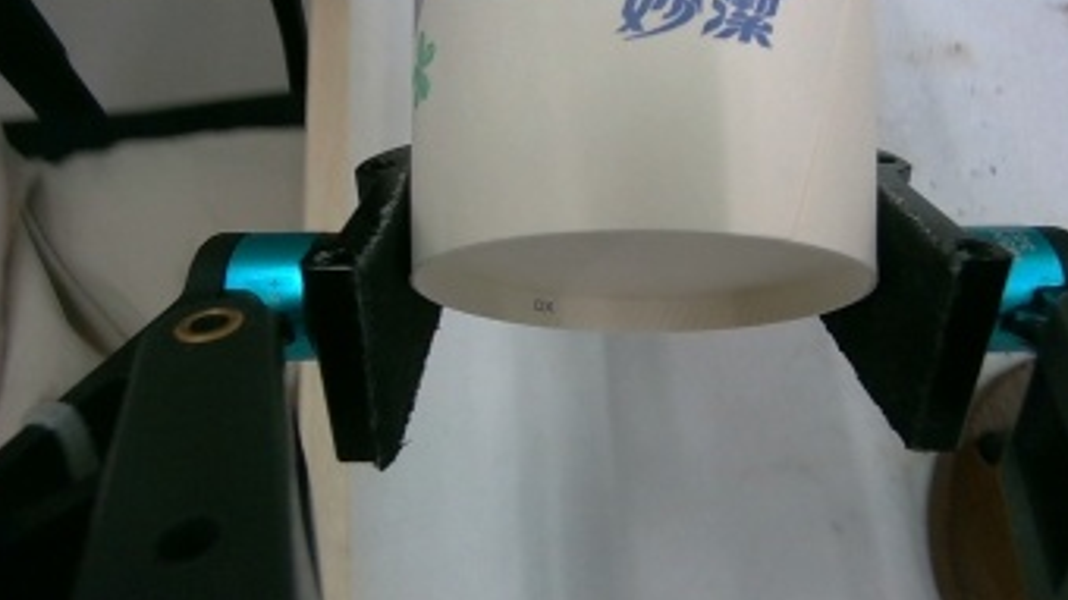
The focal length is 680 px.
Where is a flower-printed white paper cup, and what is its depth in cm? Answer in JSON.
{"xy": [648, 120], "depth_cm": 7.0}
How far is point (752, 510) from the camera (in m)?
0.170
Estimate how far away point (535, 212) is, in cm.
7.1
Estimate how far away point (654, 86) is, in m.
0.070
